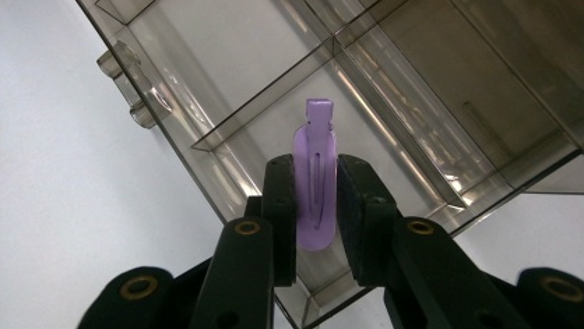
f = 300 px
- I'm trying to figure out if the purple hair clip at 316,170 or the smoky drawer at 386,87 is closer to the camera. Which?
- The purple hair clip, I think.
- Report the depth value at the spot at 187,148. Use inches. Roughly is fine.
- Approximately 5 in.
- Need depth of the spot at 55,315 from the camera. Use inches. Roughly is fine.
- Depth: 5 in.
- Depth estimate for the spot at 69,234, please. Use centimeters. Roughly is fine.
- The spot at 69,234 sits about 14 cm away.
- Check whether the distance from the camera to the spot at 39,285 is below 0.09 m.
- No.
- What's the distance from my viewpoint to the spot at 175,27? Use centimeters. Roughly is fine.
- Roughly 13 cm.
